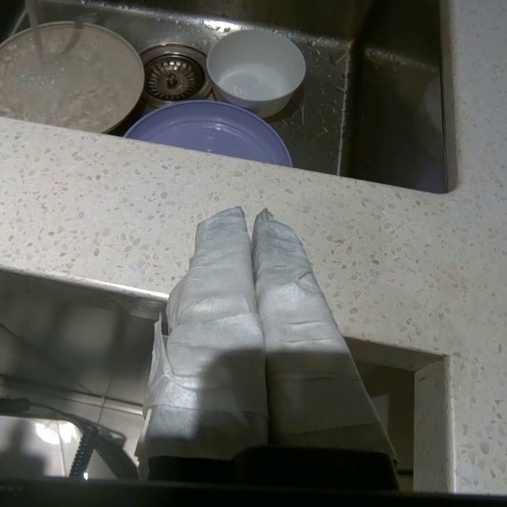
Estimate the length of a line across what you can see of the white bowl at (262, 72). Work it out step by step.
Actual size ≈ 12.0 cm
Edge pixels: (211, 50), (297, 87)
Size in pixels = √((297 − 211)² + (87 − 50)²) = 94 px
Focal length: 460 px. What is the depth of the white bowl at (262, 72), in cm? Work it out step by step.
Distance from the camera = focal length × actual size ÷ size in pixels = 460 × 12.0 ÷ 94 = 58.7 cm
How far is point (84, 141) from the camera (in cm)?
27.5
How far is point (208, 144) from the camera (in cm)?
52.0
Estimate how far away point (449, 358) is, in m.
0.223
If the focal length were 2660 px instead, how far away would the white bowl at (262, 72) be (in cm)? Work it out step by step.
Distance from the camera = focal length × actual size ÷ size in pixels = 2660 × 12.0 ÷ 94 = 339.6 cm
